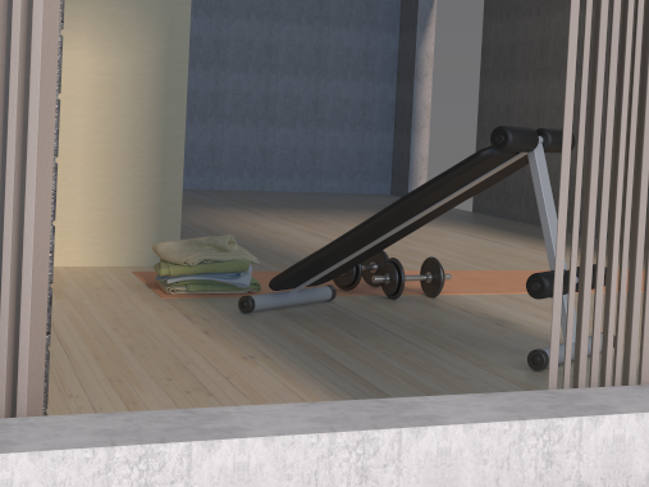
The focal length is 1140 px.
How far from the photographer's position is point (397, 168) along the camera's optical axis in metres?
11.3

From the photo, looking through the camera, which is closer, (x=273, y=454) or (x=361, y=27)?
(x=273, y=454)

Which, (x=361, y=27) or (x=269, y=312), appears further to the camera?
(x=361, y=27)

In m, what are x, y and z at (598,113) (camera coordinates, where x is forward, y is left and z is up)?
(2.10, -0.52, 0.24)

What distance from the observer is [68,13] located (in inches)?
205

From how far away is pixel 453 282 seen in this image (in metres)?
5.33

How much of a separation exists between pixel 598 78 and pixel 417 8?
29.5 ft

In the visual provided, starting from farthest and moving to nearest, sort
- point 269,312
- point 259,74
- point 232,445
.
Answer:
1. point 259,74
2. point 269,312
3. point 232,445

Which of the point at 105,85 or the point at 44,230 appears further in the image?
the point at 105,85

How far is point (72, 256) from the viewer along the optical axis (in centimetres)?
534

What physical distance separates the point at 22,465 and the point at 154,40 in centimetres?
392

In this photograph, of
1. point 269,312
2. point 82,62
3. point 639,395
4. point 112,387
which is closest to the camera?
point 639,395

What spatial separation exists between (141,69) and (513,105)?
4.36 meters

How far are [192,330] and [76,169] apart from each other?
1.65 metres

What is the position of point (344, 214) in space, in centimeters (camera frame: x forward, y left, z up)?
(881, -16, 22)

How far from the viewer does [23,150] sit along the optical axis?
1820 millimetres

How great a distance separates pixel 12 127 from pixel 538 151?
226cm

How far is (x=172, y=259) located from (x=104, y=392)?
165 cm

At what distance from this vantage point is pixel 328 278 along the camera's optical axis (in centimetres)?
447

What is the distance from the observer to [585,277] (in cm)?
214

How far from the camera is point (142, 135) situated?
537cm

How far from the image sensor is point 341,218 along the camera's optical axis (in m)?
8.46

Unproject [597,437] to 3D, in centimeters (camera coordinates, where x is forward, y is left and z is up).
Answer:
(194, -47, -33)
